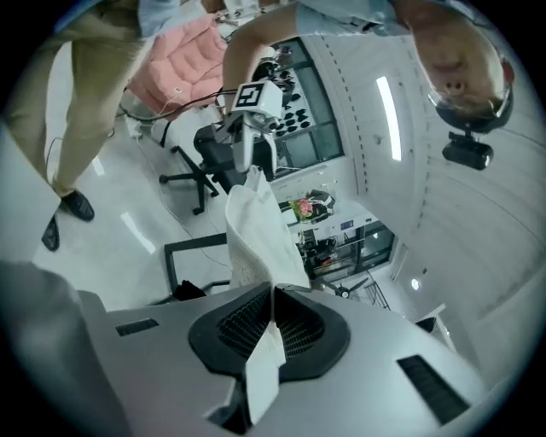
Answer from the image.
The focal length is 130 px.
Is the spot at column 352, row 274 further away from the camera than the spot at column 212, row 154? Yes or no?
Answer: yes
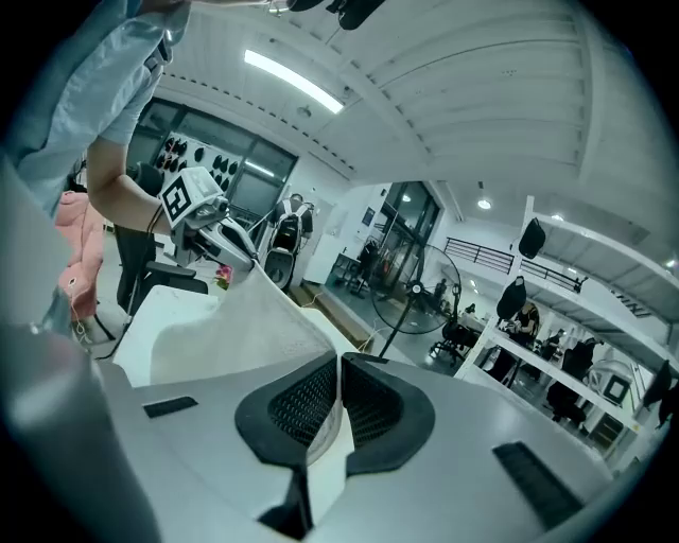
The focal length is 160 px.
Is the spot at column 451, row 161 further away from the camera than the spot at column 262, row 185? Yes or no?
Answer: no
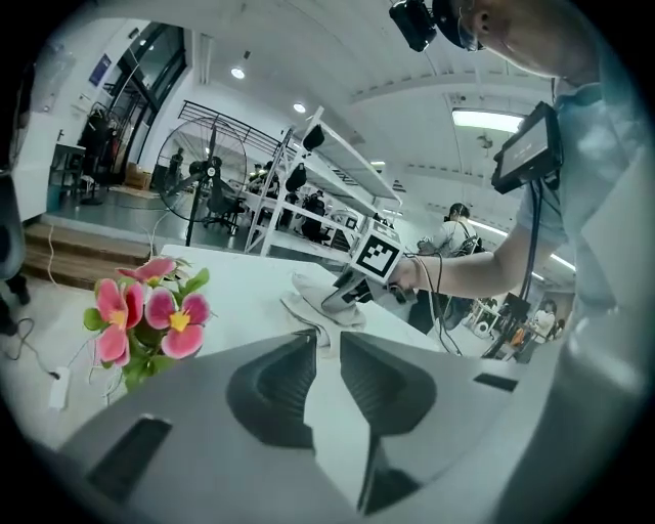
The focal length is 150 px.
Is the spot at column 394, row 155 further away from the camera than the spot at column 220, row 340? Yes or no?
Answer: yes
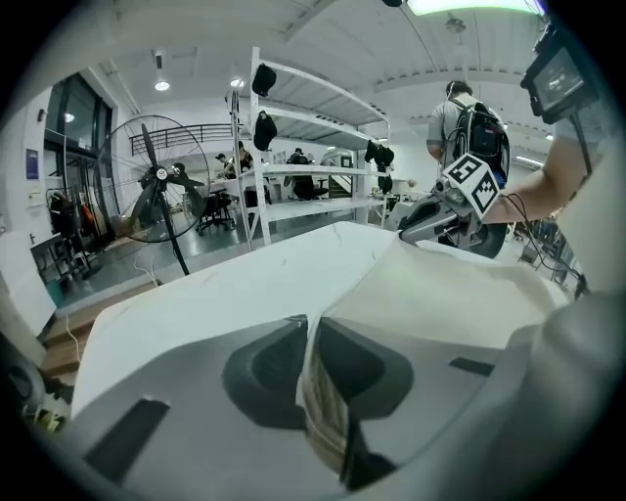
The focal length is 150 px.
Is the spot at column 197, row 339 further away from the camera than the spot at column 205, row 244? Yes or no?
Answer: no
